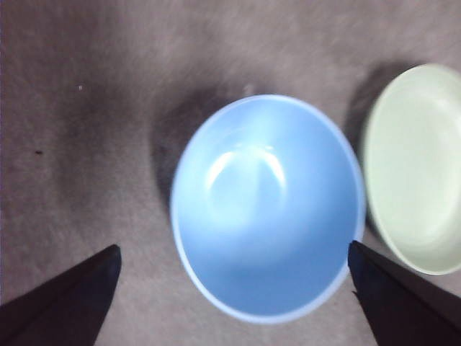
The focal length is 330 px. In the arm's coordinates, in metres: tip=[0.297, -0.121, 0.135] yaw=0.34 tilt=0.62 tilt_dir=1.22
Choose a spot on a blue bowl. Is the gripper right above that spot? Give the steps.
Blue bowl: at (268, 205)
Going straight down, the gripper lands at: (168, 232)
Offset right in the picture: about 0.079 m
Offset up in the picture: about 0.019 m
Picture right, in the arm's axes = (cos(yaw), sin(yaw)) = (cos(0.34), sin(0.34)) = (0.943, 0.333)
Picture up, in the arm's axes = (-sin(yaw), cos(yaw)) = (-0.333, 0.943)
Move = offset right * picture right + offset up * picture up = 0.079 * (0.943, 0.333) + 0.019 * (-0.333, 0.943) = (0.068, 0.044) m
Goal = tip + move = (0.297, -0.121) + (0.068, 0.044) = (0.365, -0.077) m
Length of the move = sqrt(0.068^2 + 0.044^2) = 0.081 m
Lined up (within 0.02 m)? 0.081 >= 0.02, so no
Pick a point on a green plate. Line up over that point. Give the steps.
Green plate: at (412, 140)
Going straight down, the gripper lands at: (168, 232)
Offset right in the picture: about 0.242 m
Offset up in the picture: about 0.083 m
Picture right, in the arm's axes = (cos(yaw), sin(yaw)) = (cos(0.34), sin(0.34)) = (0.943, 0.333)
Picture up, in the arm's axes = (-sin(yaw), cos(yaw)) = (-0.333, 0.943)
Move = offset right * picture right + offset up * picture up = 0.242 * (0.943, 0.333) + 0.083 * (-0.333, 0.943) = (0.201, 0.159) m
Goal = tip + move = (0.297, -0.121) + (0.201, 0.159) = (0.498, 0.038) m
Length of the move = sqrt(0.201^2 + 0.159^2) = 0.256 m
Lined up to begin with (within 0.02 m)? 0.256 >= 0.02, so no
